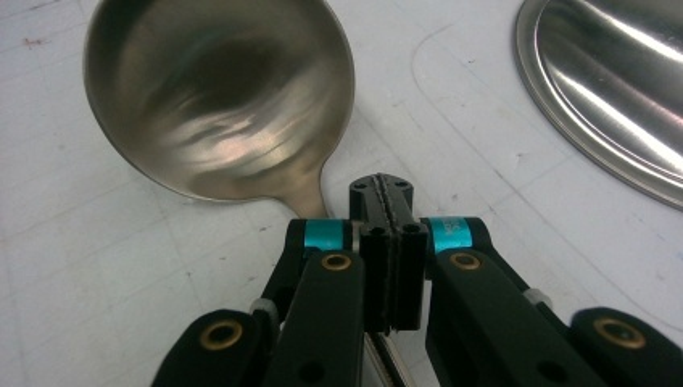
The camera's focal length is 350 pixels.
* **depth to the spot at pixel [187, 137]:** 10 cm
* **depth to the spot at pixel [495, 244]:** 11 cm
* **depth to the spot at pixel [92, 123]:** 13 cm
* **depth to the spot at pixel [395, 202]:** 8 cm
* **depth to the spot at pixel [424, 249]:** 7 cm
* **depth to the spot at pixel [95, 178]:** 12 cm
